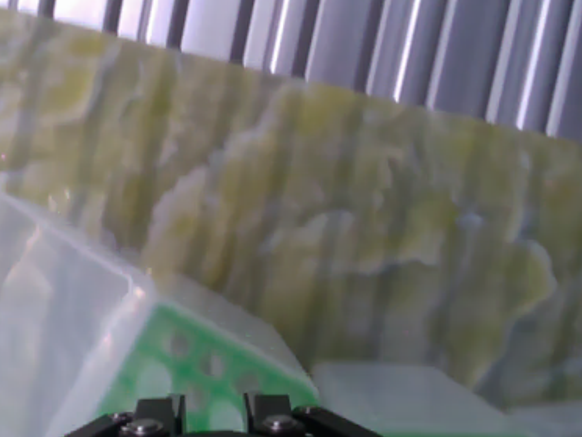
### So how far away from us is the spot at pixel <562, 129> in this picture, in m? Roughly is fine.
Depth: 0.47 meters.

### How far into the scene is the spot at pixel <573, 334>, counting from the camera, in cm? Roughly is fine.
Somewhere near 48 centimeters.

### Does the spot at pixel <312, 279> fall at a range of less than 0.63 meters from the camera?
yep

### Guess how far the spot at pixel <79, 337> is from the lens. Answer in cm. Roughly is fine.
Its depth is about 43 centimeters.

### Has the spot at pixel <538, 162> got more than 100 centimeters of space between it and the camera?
nope

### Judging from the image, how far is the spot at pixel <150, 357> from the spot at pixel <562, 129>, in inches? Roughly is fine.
Estimated: 12 inches.

